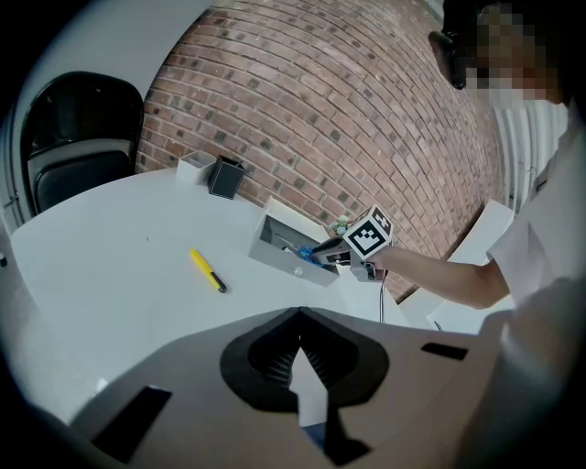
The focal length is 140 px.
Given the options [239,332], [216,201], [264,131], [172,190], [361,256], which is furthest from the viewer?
[264,131]

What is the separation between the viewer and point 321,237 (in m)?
0.464

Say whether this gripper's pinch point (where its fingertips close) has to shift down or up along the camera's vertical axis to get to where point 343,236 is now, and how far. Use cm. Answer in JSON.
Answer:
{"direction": "up", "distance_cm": 5.3}

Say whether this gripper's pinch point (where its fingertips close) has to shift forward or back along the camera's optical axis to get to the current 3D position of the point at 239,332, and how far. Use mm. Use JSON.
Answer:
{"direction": "back", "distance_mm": 45}

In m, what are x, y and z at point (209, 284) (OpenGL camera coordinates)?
(-0.137, -0.077, -0.194)

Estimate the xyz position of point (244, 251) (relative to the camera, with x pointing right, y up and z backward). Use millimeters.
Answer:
(-115, -34, -306)

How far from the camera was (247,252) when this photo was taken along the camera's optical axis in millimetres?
310

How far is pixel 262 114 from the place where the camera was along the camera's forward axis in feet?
1.303

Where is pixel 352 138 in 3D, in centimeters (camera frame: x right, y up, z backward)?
(22.5, 38.7, -45.6)

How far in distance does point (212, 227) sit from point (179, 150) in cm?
46.0

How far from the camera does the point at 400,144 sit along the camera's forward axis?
0.459 metres

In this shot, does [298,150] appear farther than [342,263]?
Yes

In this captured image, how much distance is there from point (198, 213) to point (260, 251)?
0.189 m

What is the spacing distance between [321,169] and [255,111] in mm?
337

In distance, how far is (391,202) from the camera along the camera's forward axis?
23.61 inches

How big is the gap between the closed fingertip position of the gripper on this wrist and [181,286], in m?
0.183

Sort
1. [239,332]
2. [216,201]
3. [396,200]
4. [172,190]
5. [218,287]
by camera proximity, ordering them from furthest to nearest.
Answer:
[396,200] → [216,201] → [172,190] → [218,287] → [239,332]

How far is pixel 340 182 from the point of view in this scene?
0.545 m

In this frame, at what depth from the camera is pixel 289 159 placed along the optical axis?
49.1 cm

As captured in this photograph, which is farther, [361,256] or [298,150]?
[298,150]

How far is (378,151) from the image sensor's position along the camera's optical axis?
1.574 feet

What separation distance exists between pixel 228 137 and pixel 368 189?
2.034 feet

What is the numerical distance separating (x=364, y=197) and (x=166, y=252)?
70.0 cm

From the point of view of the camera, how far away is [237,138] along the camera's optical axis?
0.434m

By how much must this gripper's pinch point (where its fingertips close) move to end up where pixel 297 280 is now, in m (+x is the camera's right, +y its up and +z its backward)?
(-0.003, -0.056, -0.222)

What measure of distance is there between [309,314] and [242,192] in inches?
22.01
